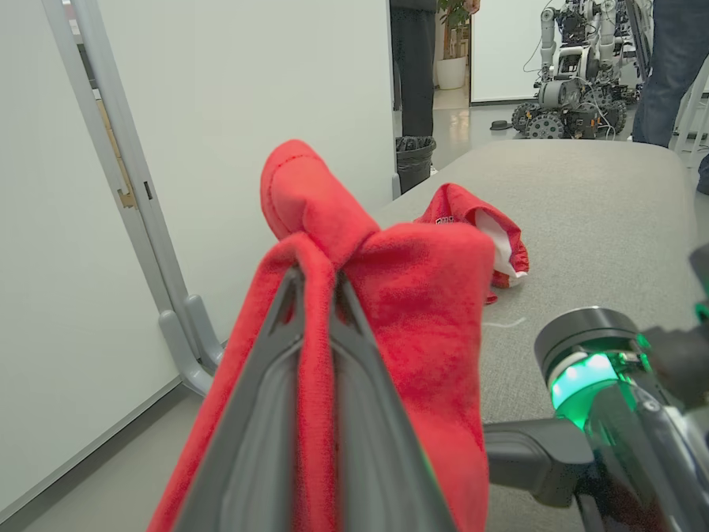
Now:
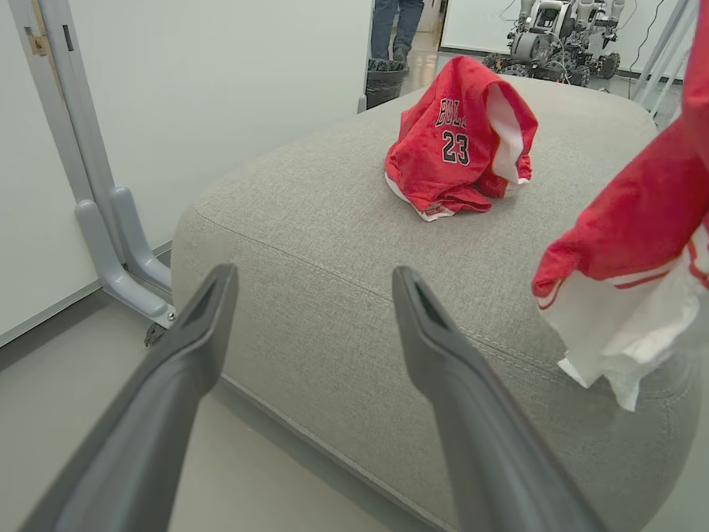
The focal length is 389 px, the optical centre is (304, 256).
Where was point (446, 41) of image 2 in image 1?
[475, 96]
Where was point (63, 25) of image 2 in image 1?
[144, 182]
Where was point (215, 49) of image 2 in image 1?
[259, 170]
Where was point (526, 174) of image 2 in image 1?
[523, 267]
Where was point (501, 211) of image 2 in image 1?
[507, 300]
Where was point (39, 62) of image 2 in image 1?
[129, 212]
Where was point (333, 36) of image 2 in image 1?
[360, 133]
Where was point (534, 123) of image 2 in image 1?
[517, 230]
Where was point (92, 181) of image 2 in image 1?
[171, 294]
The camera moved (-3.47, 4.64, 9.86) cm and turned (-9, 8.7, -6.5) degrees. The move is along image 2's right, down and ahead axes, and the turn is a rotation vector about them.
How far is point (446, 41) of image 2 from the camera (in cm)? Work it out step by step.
In image 1: (475, 96)
Lens distortion: small
Without the rotation = (475, 96) rotated by (9, -8.7, 6.5) degrees = (439, 49)
Disparity in y = 49 - 41 = 8 px, too small to triangulate
Estimated depth ~ 375.0 cm
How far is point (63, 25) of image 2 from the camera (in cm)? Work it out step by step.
In image 1: (144, 182)
Lens distortion: too large to triangulate
Estimated depth ~ 53.7 cm
